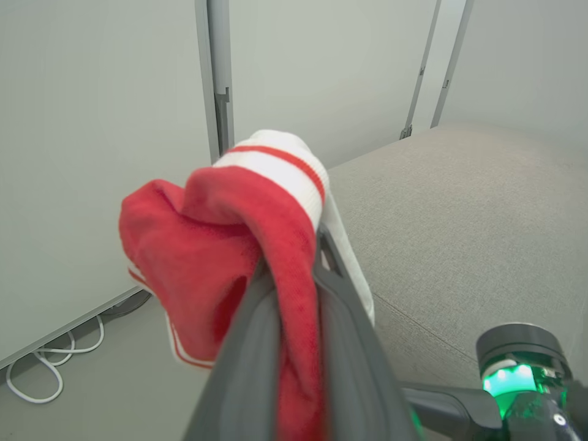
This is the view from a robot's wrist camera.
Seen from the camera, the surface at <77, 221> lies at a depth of 578mm.
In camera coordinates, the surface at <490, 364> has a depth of 147mm.
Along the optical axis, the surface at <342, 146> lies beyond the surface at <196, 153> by 442mm.
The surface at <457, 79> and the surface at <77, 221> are 1431mm apart.
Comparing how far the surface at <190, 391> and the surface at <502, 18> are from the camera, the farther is the surface at <502, 18>.
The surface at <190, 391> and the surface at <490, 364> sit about 629mm from each other.
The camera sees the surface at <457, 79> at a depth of 1229mm.
